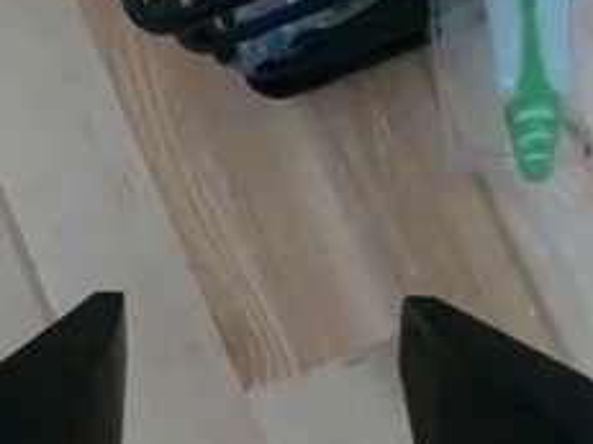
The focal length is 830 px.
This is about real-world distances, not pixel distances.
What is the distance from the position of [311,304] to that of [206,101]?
6.1 centimetres

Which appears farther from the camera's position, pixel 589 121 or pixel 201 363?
pixel 201 363

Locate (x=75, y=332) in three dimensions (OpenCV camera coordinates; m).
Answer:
(-0.024, 0.012, 0.090)

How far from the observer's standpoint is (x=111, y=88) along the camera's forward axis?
22.7 cm

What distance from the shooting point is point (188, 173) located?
8.85 inches

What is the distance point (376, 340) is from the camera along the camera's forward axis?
219 millimetres

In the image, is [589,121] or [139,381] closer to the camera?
[589,121]

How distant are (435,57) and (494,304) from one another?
63mm

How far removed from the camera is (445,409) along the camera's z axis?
0.093m

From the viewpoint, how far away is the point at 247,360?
8.88 inches

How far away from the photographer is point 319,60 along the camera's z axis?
0.200m

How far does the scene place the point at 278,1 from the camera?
14.5cm

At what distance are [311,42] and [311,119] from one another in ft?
0.099

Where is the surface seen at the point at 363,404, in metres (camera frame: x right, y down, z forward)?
(0.016, 0.047, 0.221)

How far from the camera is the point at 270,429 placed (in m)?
0.226

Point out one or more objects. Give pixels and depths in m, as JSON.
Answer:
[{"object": "green toothbrush", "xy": [532, 85], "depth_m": 0.157}]

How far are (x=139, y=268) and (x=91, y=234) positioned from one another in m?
0.017
